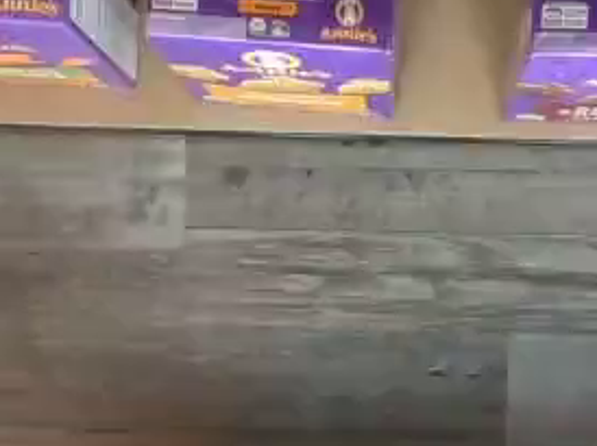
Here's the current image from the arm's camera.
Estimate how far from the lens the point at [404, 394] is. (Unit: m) approximately 0.978 m
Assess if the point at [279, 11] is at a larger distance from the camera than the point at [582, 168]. no
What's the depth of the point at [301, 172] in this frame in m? approximately 1.000 m
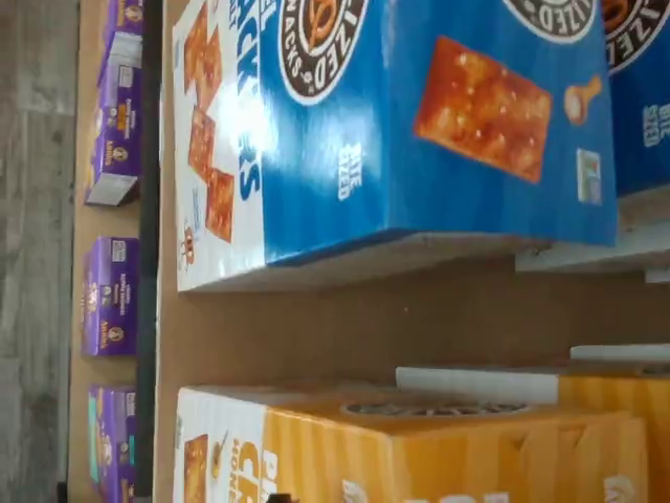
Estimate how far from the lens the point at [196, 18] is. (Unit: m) approximately 0.291 m
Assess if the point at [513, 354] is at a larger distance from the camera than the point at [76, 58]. no
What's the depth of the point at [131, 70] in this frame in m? approximately 0.771 m
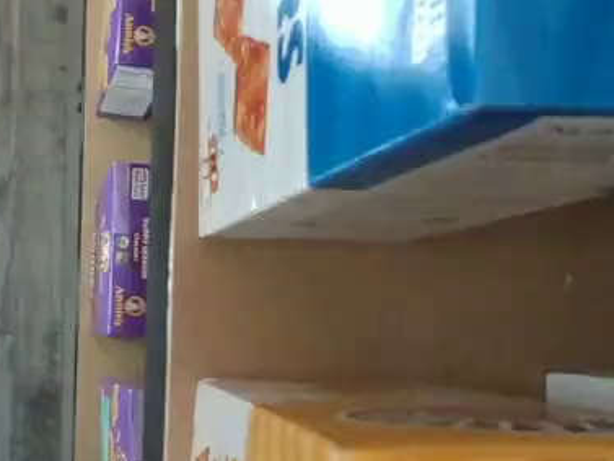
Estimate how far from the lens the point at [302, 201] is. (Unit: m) approximately 0.222 m
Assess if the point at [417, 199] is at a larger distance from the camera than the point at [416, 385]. no
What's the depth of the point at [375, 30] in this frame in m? approximately 0.165 m
